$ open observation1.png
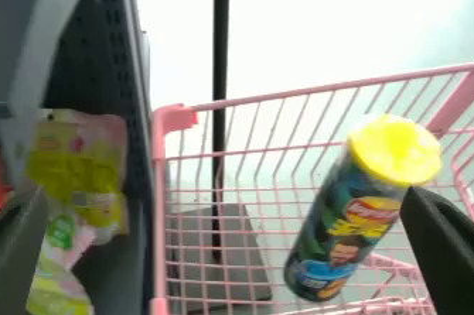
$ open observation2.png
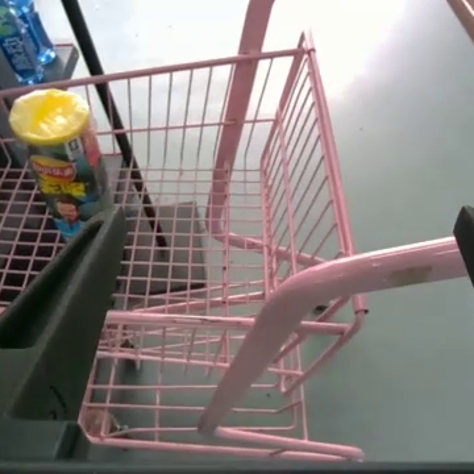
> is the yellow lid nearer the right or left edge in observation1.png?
right
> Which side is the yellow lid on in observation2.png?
left
